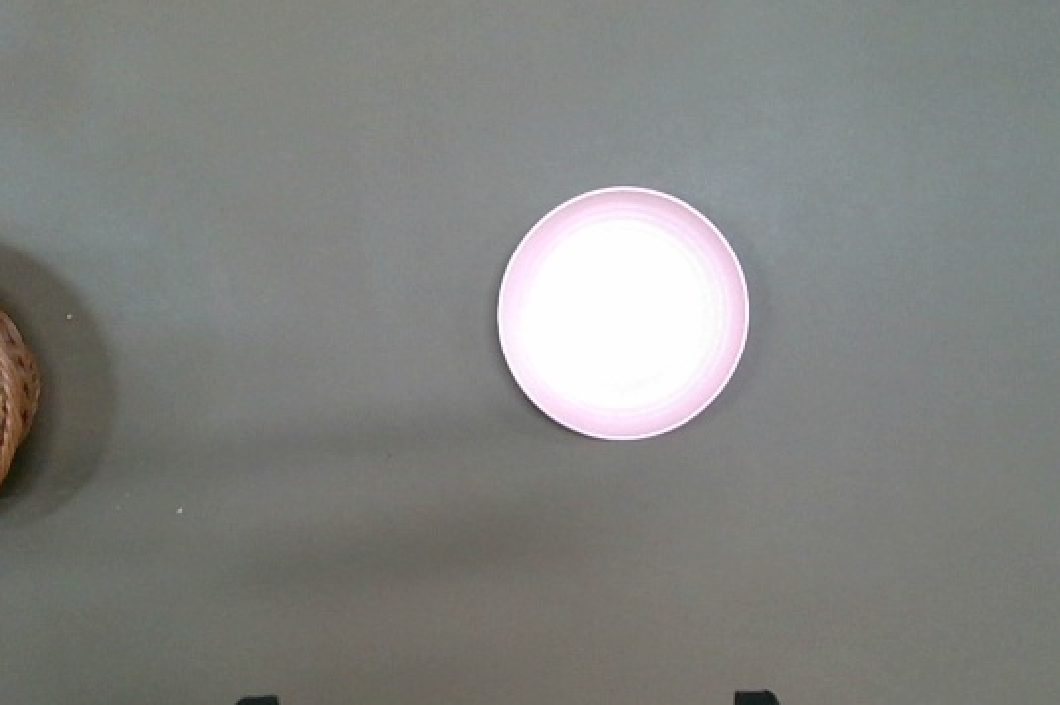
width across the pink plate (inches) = 7.7
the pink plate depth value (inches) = 24.3
